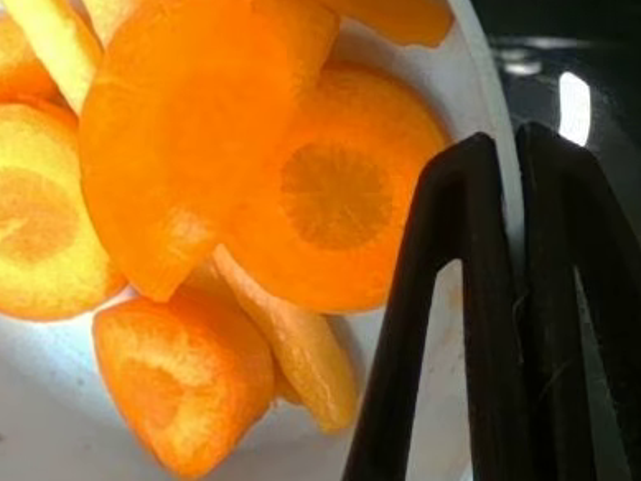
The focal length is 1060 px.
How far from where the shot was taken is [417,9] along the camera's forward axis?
14.9cm

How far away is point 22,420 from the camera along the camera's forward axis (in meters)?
0.180

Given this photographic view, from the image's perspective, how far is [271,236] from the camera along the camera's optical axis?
0.511ft

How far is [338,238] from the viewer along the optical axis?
15.4cm

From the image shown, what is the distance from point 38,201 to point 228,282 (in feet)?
0.101

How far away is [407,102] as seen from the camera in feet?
0.506

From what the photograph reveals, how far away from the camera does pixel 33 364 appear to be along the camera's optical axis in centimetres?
18.5

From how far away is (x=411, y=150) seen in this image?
5.99 inches

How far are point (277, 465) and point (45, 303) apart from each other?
45 millimetres

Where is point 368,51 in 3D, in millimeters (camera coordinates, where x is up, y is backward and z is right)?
(29, -160, 7)

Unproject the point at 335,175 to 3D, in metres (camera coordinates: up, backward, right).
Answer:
(0.009, -0.153, 0.002)

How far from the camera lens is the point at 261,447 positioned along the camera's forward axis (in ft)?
0.588

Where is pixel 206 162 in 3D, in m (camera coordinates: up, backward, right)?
(0.011, -0.151, -0.016)

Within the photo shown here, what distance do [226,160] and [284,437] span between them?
5.2 centimetres

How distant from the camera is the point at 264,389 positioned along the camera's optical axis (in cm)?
16.4

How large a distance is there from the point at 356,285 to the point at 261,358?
2.0cm
